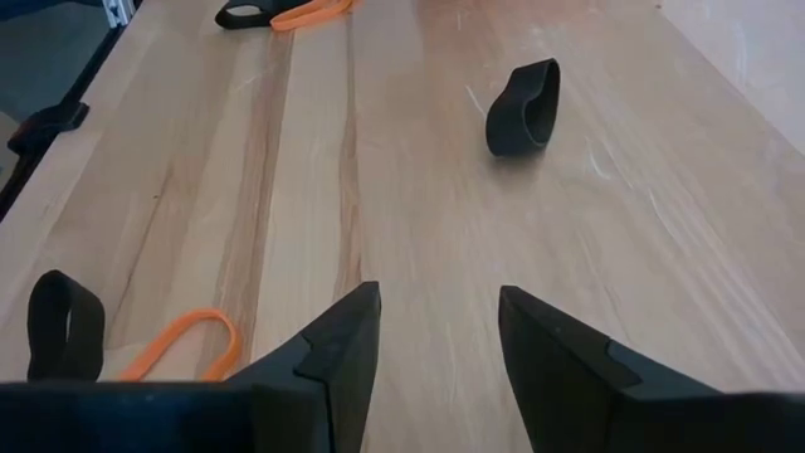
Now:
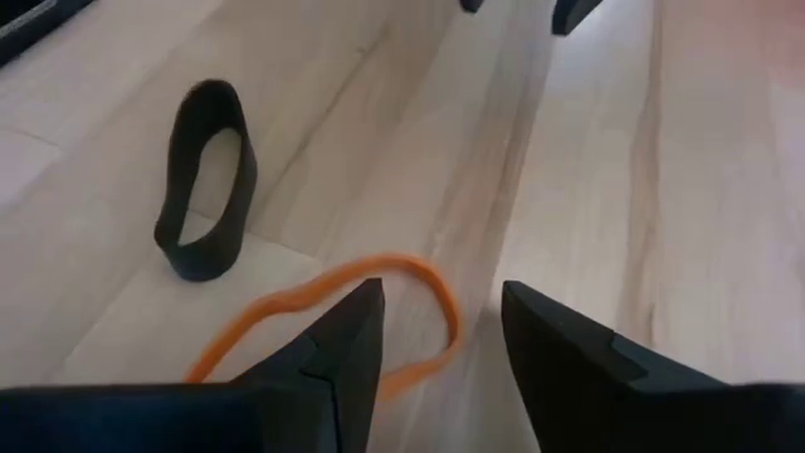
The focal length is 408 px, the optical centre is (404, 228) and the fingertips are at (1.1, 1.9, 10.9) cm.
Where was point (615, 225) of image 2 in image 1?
[332, 219]
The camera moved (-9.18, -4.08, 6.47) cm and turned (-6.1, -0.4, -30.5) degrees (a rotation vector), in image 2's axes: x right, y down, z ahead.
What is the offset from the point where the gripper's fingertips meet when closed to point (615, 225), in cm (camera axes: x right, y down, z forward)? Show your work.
Match in image 1: (332, 219)
Lens distortion: small
Corrected for the turn = (332, 219) rotated by (6.1, 0.4, 30.5) degrees = (360, 142)
Disparity in x = 360 − 615 = -255 px
Pixels from centre = 360 − 404 = -44 px
Depth = (focal length × move right − pixels from centre × move ahead) ÷ disparity = (408 × (-9.18) − (-44) × 6.47) ÷ (-255) = (-3745.44 − (-284.68)) ÷ (-255) = -3460.76 ÷ (-255) = 13.6 cm
Right of the camera = (x − centre x) × depth ÷ focal length = (615 − 404) × 13.6 ÷ 408 = 7.0 cm
Down from the camera = (y − centre y) × depth ÷ focal length = (225 − 228) × 13.6 ÷ 408 = -0.1 cm
From the fingertips = (right, down, depth) − fingertips = (7.0, -0.1, 13.6) − (1.1, 1.9, 10.9) = (5.9, -2.0, 2.7) cm
Is that point where the fingertips would close? no
